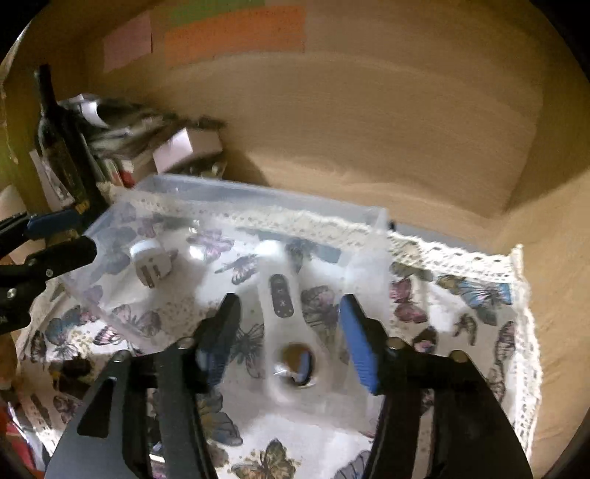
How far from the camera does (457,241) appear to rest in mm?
234

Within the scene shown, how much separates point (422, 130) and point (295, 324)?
25.0 centimetres

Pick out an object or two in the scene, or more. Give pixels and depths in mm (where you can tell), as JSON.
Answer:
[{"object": "butterfly-print cloth", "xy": [460, 294], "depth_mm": 197}, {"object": "dark bottle", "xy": [59, 140]}, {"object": "white plug adapter", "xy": [151, 264], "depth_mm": 190}, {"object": "clear plastic box", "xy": [257, 195]}]

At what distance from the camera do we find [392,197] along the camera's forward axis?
28.4cm

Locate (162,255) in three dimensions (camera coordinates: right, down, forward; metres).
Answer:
(-0.122, 0.011, 0.195)

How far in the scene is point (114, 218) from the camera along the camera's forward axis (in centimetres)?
18.4

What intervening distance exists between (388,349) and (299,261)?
16.4 cm

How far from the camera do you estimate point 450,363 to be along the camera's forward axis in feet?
0.199

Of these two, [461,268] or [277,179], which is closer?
[461,268]

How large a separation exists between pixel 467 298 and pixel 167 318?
0.311 meters

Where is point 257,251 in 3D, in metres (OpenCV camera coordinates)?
(-0.033, 0.008, 0.241)

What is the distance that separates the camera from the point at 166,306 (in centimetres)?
18.8

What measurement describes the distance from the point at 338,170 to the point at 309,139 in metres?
0.057

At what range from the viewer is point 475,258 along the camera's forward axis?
21.1 centimetres

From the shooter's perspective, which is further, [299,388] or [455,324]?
[455,324]

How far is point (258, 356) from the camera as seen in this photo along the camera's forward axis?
16.3 centimetres

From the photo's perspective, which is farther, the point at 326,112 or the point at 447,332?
the point at 326,112

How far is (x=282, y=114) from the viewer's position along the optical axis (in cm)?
25.2
